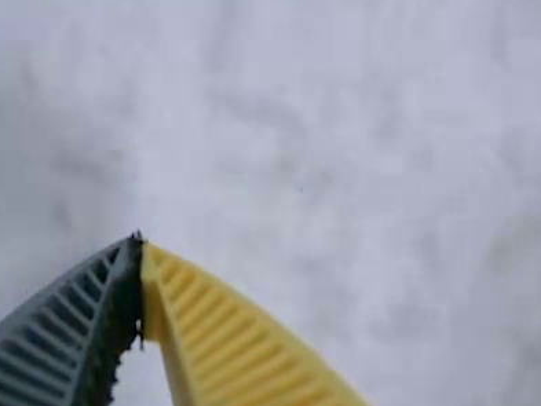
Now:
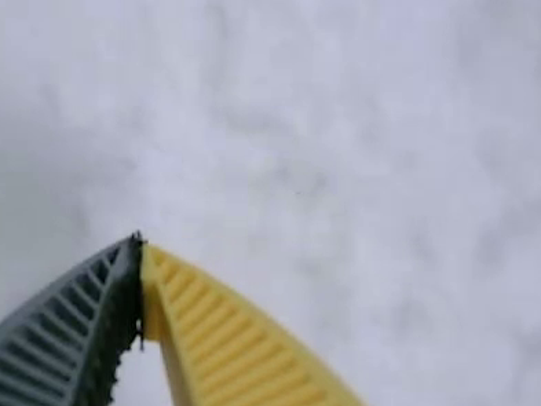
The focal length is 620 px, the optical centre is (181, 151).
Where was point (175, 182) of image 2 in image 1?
[166, 172]
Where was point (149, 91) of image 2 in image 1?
[139, 71]
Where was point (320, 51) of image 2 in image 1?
[334, 32]
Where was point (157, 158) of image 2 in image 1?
[146, 146]
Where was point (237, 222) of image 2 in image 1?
[232, 216]
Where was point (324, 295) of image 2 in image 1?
[322, 294]
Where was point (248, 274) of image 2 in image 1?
[242, 271]
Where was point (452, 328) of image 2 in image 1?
[454, 330]
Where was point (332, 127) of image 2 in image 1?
[342, 117]
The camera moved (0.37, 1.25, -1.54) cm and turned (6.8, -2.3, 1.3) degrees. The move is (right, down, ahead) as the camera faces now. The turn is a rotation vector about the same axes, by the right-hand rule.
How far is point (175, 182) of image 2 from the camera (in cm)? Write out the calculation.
In image 1: (166, 172)
Lens distortion: small
With the camera's turn undone = (166, 172) rotated by (-6.8, 2.3, -1.3) degrees = (192, 246)
Shift in y = 246 - 182 = 64 px
Pixels from centre = 246 - 151 = 95 px
Depth = (focal length * move down - pixels from centre * move ahead) / shift = (620 * 1.25 - 95 * (-1.54)) / 64 = (775 - (-146.3)) / 64 = 921.3 / 64 = 14.4 cm
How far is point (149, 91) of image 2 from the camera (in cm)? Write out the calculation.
In image 1: (139, 71)
Lens distortion: small
With the camera's turn undone = (139, 71) rotated by (-6.8, 2.3, -1.3) degrees = (163, 146)
Shift in y = 146 - 91 = 55 px
Pixels from centre = 146 - 151 = -5 px
Depth = (focal length * move down - pixels from centre * move ahead) / shift = (620 * 1.25 - (-5) * (-1.54)) / 55 = (775 - 7.7) / 55 = 767.3 / 55 = 14.0 cm
